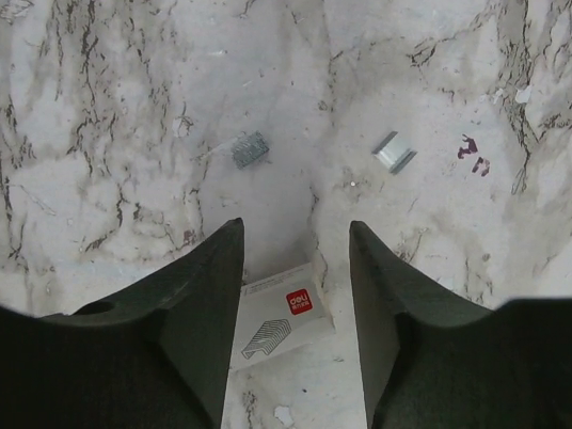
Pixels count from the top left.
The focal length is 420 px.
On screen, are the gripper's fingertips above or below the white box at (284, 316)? Above.
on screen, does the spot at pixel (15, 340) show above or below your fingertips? Below.
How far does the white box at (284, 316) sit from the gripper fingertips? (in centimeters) 3.8 cm.
